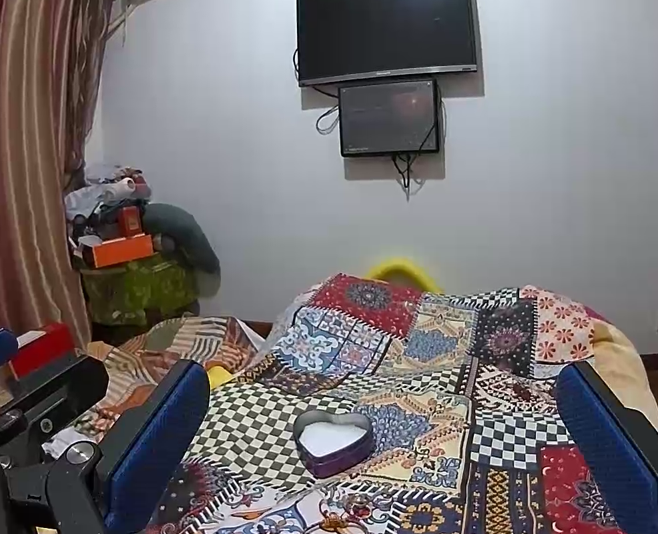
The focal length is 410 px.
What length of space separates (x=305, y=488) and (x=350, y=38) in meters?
1.57

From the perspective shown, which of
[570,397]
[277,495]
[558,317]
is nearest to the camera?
[570,397]

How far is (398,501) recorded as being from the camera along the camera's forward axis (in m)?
0.36

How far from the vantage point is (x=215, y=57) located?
177.8cm

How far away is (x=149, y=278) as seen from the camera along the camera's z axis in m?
1.74

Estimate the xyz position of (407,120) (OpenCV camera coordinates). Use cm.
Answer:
(29.2, -56.1, 148.6)

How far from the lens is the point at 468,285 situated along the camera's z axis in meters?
1.65

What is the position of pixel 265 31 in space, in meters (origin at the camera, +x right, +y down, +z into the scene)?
(-0.320, -1.072, 1.659)

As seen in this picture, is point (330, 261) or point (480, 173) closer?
point (480, 173)

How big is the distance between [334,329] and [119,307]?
4.266ft

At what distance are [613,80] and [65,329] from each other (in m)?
2.25

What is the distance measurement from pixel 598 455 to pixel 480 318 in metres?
0.90

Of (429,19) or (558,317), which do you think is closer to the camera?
(558,317)

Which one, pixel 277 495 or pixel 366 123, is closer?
pixel 277 495

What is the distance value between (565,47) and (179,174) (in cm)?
188.1

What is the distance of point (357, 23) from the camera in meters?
1.45

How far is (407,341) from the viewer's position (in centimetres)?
88.7

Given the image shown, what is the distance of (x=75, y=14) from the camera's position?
5.555ft

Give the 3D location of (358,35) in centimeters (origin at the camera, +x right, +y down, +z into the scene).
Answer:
(9.5, -92.6, 146.2)

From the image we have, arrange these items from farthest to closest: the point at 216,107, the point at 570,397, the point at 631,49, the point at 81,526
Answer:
the point at 216,107 > the point at 631,49 > the point at 570,397 > the point at 81,526

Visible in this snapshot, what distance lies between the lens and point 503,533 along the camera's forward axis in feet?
0.97

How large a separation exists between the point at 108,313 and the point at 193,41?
1403mm

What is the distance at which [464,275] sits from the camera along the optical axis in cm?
164.2
